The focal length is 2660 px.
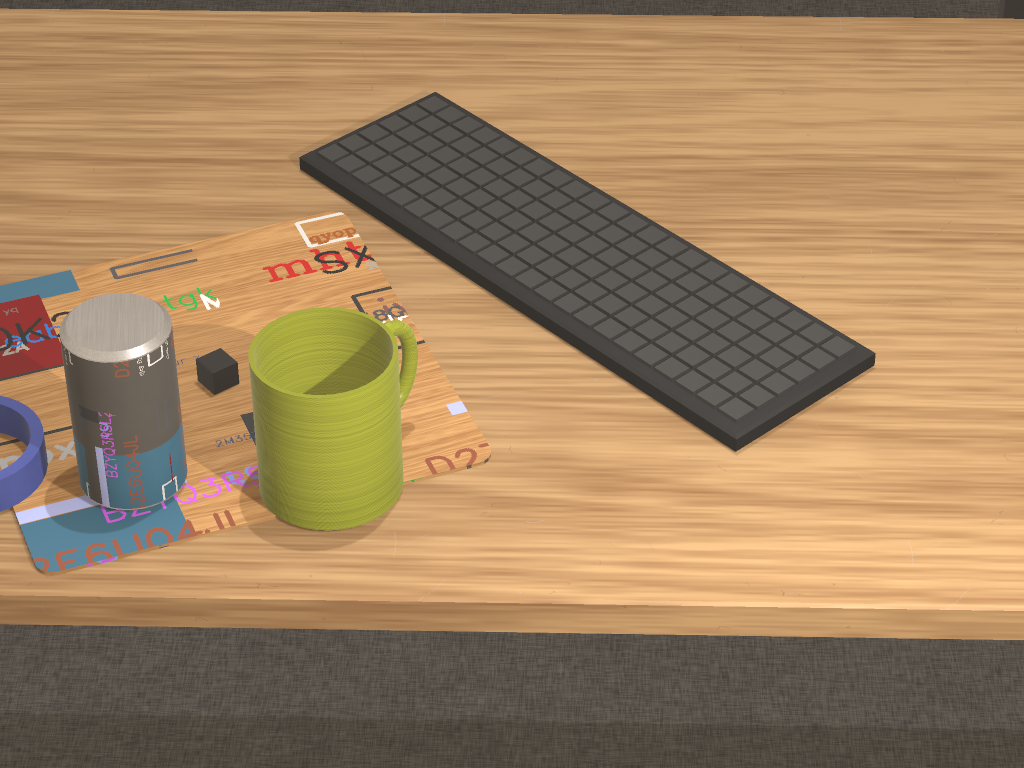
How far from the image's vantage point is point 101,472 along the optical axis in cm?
160.2

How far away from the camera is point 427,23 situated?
81.95 inches

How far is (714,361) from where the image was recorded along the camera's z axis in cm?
171.3

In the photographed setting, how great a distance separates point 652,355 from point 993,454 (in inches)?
8.89

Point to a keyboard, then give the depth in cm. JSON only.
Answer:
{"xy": [591, 269], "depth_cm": 179.3}

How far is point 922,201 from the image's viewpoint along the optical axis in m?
1.885

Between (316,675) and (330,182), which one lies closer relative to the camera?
(330,182)

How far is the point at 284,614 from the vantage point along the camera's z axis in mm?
1573

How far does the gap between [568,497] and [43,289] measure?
0.412m

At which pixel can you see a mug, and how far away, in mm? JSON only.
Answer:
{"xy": [332, 435], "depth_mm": 1562}

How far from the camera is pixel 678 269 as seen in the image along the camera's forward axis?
70.57 inches

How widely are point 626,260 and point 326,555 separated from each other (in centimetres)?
33.8

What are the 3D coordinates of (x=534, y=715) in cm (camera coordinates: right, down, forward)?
(2.4, 34.9, 280.6)

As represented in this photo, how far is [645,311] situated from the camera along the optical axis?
1.756 m

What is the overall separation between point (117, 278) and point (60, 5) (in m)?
2.253

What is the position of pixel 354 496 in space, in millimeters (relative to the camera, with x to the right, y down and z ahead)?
(-94, 67, 1595)

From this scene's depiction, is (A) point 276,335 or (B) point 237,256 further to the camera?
(B) point 237,256

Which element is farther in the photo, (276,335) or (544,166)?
(544,166)

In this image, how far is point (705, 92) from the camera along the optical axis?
6.561ft
